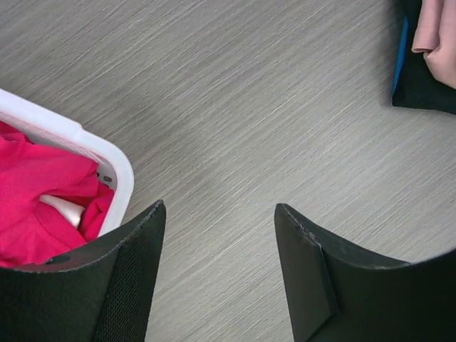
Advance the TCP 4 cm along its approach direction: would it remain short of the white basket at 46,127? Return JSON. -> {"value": true}
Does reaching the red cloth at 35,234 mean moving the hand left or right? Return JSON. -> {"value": "left"}
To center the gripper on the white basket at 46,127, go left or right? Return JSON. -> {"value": "left"}
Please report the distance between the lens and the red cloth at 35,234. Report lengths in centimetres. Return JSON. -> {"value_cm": 26}
